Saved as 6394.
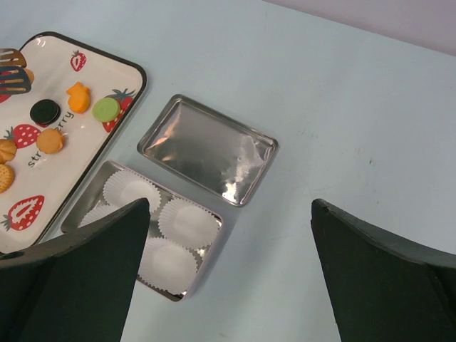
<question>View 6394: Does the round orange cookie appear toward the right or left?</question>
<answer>left</answer>
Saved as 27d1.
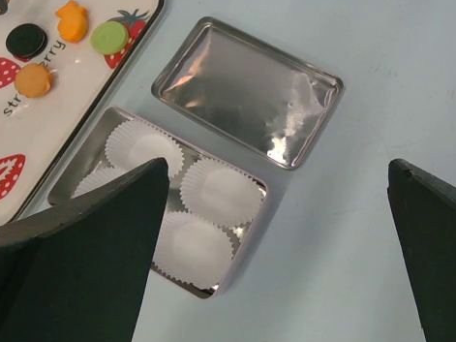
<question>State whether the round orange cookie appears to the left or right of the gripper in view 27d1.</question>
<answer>left</answer>
